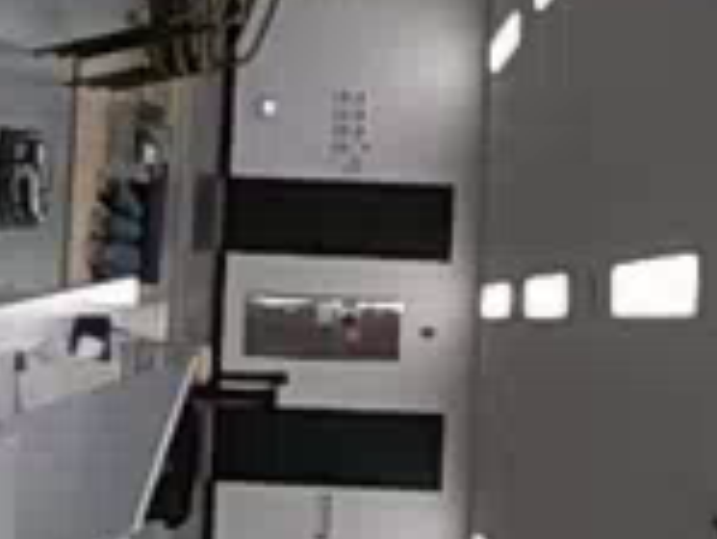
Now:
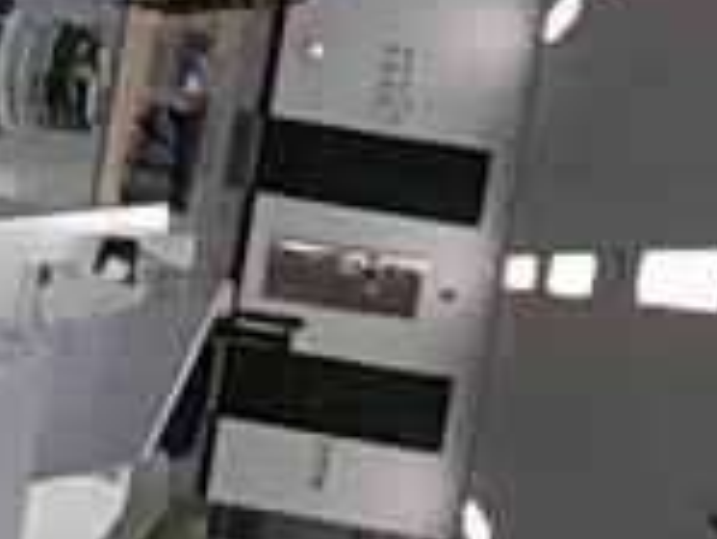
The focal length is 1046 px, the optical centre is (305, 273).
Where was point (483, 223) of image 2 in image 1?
[453, 257]
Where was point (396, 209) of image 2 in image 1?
[367, 253]
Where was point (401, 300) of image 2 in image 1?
[383, 343]
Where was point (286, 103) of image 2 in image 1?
[244, 161]
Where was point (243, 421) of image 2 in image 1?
[240, 482]
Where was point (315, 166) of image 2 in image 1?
[280, 220]
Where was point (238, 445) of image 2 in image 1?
[237, 507]
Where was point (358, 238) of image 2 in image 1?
[331, 286]
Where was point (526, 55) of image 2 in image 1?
[475, 87]
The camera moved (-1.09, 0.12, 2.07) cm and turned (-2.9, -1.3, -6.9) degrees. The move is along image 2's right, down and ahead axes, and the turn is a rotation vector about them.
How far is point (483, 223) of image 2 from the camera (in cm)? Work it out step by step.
Match in image 1: (453, 257)
Lens distortion: small
With the camera's turn undone = (453, 257) rotated by (2.9, 1.3, 6.9) degrees = (482, 223)
Shift in x = 482 - 483 = -1 px, too small to triangulate
Estimated depth: about 778.5 cm
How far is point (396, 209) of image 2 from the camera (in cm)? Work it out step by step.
Match in image 1: (367, 253)
Lens distortion: small
With the camera's turn undone = (367, 253) rotated by (2.9, 1.3, 6.9) degrees = (396, 209)
Shift in x = 396 - 396 = 0 px, too small to triangulate
Estimated depth: about 761.5 cm
